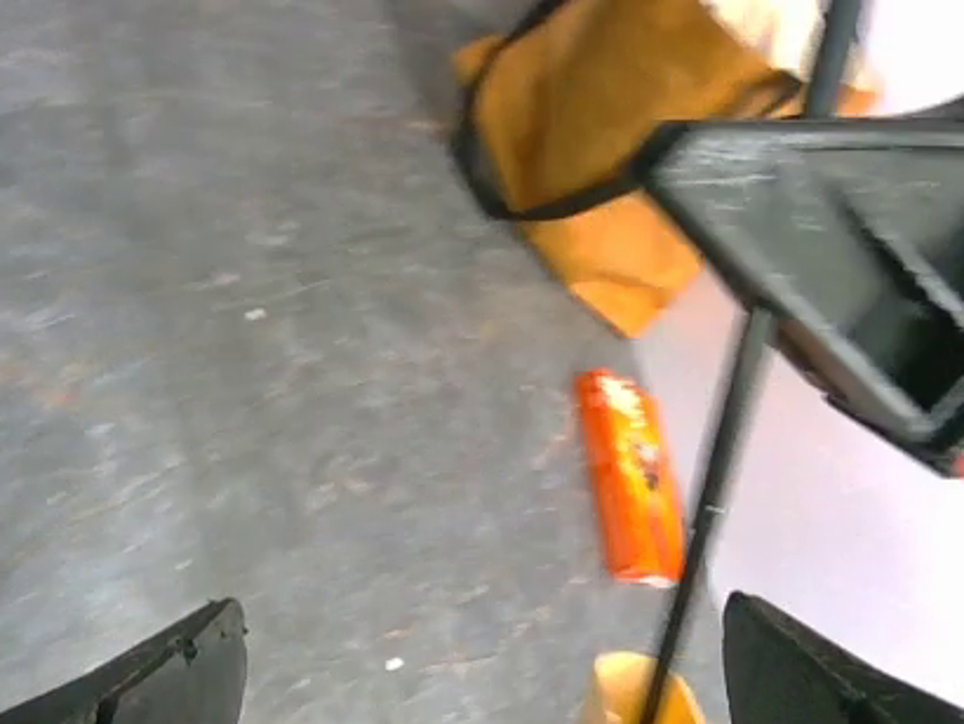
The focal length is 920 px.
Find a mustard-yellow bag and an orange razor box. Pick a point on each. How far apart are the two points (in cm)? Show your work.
Mustard-yellow bag: pixel (624, 52), depth ≈ 66.0 cm
Orange razor box: pixel (633, 483), depth ≈ 76.1 cm
Gap in the image plane ≈ 31.0 cm
Depth gap = 76.1 - 66.0 = 10.1 cm
Distance = √(gap in the image plane² + depth gap²) = √(31.0² + 10.1²) = 32.6 cm
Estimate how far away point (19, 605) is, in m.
0.346
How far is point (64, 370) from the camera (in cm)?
39.2
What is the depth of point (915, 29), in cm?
80.2
